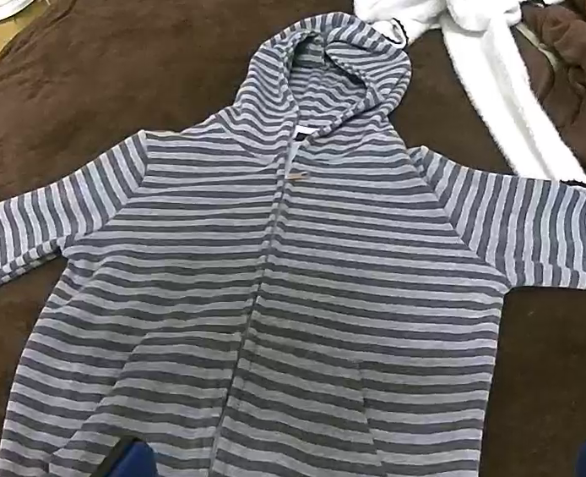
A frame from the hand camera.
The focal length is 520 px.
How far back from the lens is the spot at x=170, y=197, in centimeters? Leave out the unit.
56.0
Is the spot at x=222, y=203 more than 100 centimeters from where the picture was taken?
no
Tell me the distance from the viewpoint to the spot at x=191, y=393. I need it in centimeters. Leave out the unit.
40.8
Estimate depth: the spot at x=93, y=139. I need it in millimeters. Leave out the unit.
665
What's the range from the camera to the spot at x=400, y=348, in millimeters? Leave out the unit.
427
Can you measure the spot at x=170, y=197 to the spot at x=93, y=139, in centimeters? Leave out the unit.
19.8
